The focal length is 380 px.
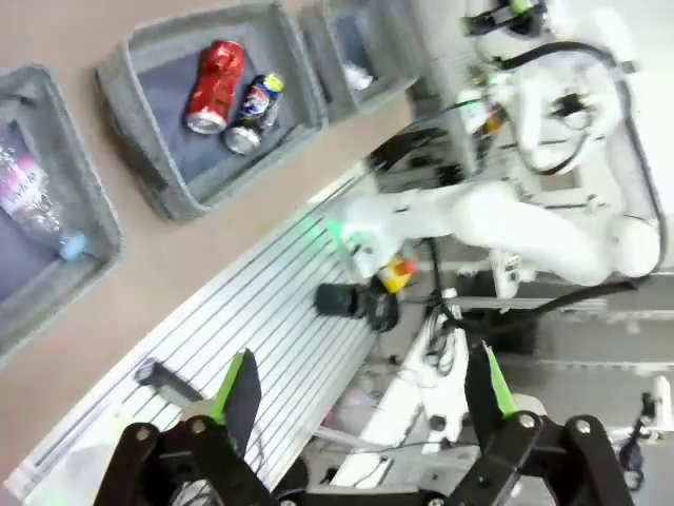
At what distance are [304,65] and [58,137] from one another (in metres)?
0.358

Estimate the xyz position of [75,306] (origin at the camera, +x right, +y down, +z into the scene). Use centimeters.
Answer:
(-28.5, 5.1, 33.6)

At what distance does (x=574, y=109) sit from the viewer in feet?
4.667

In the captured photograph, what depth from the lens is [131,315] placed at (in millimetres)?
392

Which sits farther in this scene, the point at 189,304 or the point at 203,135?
the point at 189,304

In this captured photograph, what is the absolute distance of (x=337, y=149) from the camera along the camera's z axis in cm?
70.0

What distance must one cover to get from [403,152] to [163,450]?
2.198 metres

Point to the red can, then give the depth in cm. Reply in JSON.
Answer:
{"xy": [213, 86], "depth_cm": 42.8}

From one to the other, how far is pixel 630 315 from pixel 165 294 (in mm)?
3399

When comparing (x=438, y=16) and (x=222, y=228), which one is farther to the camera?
(x=438, y=16)

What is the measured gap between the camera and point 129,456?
8.0cm

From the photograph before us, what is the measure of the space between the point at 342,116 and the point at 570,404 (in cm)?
248.5

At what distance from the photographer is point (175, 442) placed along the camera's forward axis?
0.089m

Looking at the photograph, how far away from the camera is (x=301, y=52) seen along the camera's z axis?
0.504m

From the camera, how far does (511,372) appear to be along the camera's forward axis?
102.82 inches

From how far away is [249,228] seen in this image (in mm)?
538

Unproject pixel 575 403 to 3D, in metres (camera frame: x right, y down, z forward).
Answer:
(1.585, 0.980, 2.125)

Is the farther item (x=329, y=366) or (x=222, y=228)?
(x=329, y=366)
